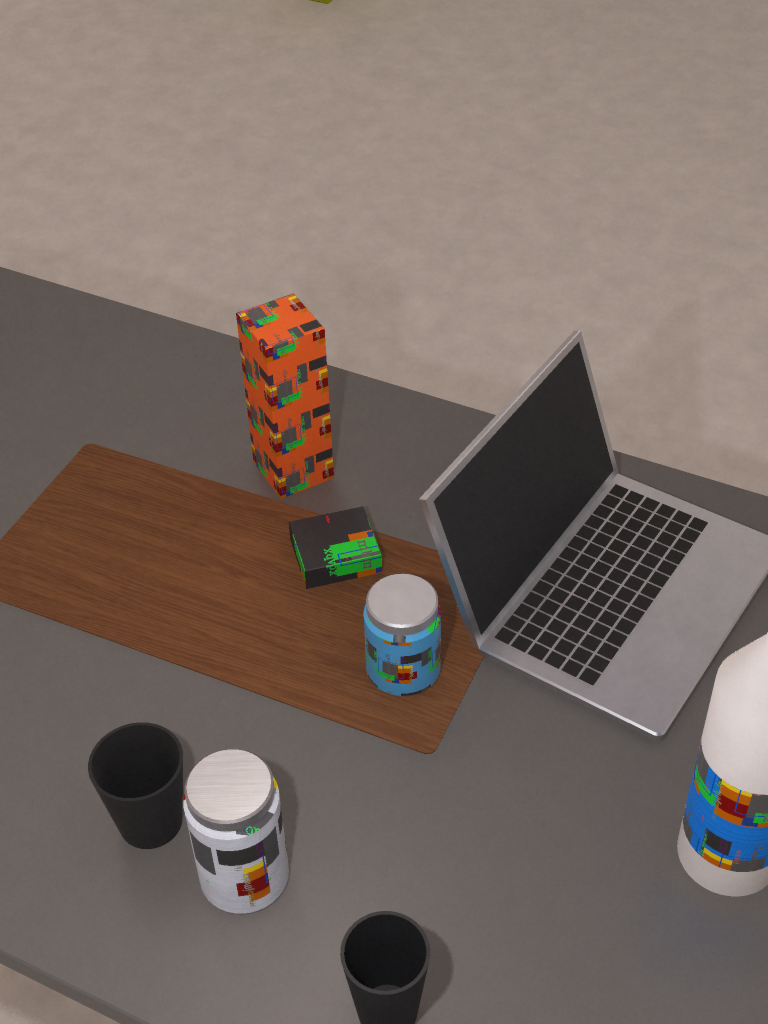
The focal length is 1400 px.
<question>Pixel (x=168, y=811) is it farther from camera than the laptop located at (x=586, y=557)? Format: JSON</question>
<answer>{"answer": false}</answer>
<question>Say which is nearer to the lens: the jar located at (x=402, y=634) or pixel (x=262, y=204). Format: JSON</question>
<answer>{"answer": "jar located at (x=402, y=634)"}</answer>
<question>From the camera, how far is the cup located at (x=140, y=773)? Report lengths in m. Format: JSON</question>
<answer>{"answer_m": 1.27}</answer>
<question>Can you tell if pixel (x=446, y=411) is more than 4 meters away from the camera? Format: JSON</question>
<answer>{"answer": false}</answer>
<question>Estimate how far the cup located at (x=140, y=773) lies from the jar located at (x=402, y=634) in the physical scene. Report lengths in m. Format: JSON</question>
<answer>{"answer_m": 0.27}</answer>
<question>i need the depth for pixel (x=377, y=1001)
Report lengths in m. Format: JSON</question>
<answer>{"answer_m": 1.06}</answer>
<question>does pixel (x=670, y=573) exceed 0.78 meters in distance from the camera
Format: JSON</question>
<answer>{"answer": true}</answer>
<question>Report the depth value at pixel (x=299, y=928). Report lengths in m. Format: JSON</question>
<answer>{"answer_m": 1.19}</answer>
